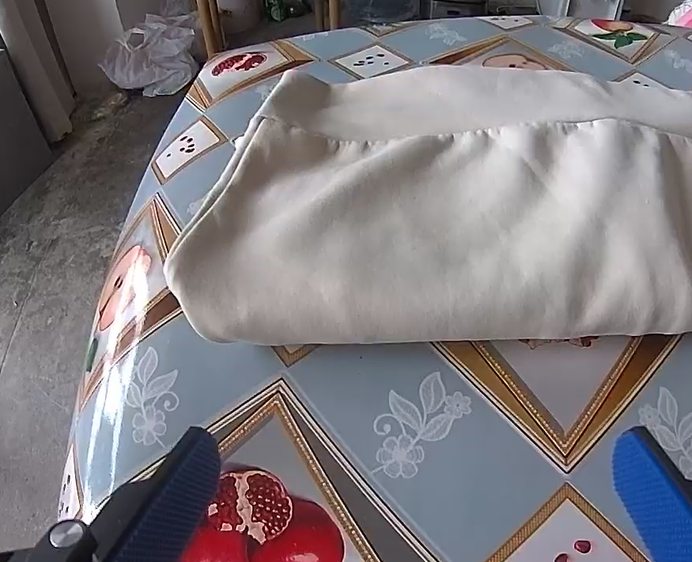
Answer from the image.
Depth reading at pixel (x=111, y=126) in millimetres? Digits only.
1310
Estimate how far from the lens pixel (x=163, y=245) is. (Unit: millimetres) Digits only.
325
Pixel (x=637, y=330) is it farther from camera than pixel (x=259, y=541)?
Yes
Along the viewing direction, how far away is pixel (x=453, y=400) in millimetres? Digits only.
230
